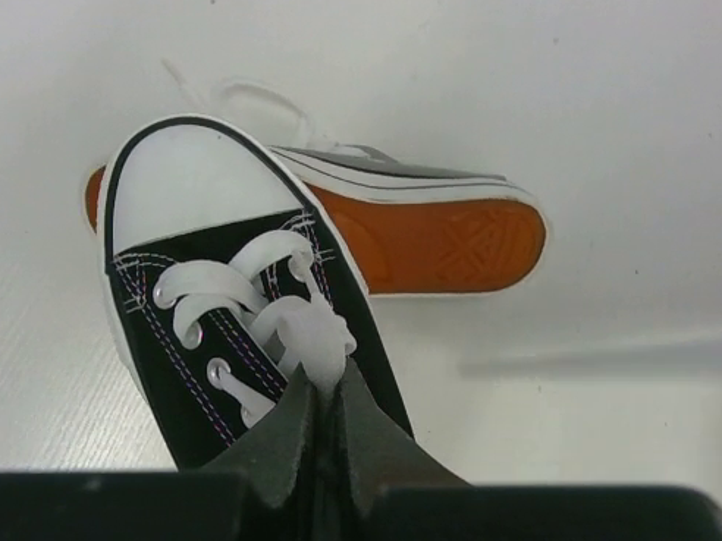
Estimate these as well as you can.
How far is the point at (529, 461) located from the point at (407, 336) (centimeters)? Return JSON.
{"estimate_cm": 11.1}
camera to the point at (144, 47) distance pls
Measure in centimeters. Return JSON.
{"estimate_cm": 35.2}
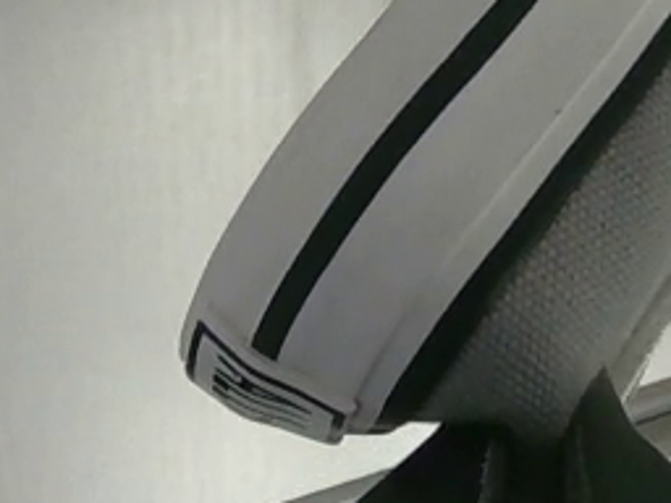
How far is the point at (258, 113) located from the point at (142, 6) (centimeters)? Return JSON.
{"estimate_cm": 3.7}
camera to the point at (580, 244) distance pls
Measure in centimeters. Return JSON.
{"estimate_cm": 10.3}
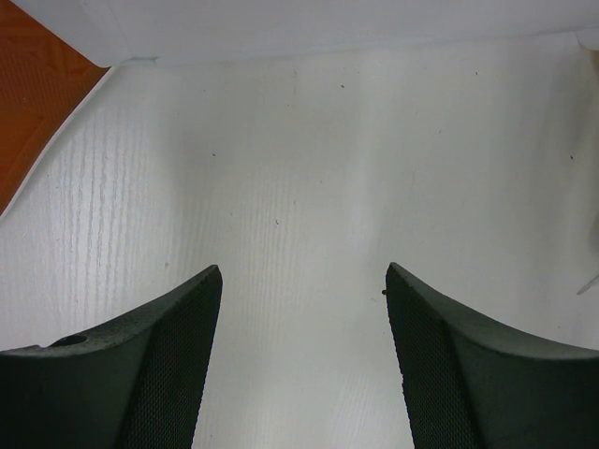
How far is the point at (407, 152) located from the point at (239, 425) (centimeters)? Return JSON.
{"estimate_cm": 27.5}
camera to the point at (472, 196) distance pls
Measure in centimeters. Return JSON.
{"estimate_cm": 34.0}
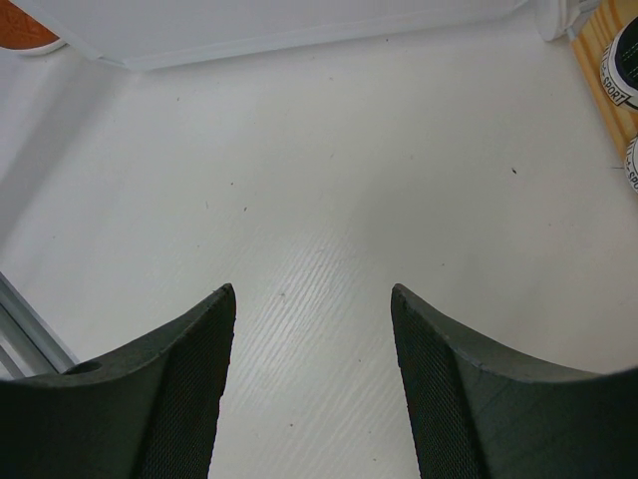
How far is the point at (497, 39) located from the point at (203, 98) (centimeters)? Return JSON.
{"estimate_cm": 26.4}
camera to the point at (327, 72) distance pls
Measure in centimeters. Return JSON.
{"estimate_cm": 34.3}
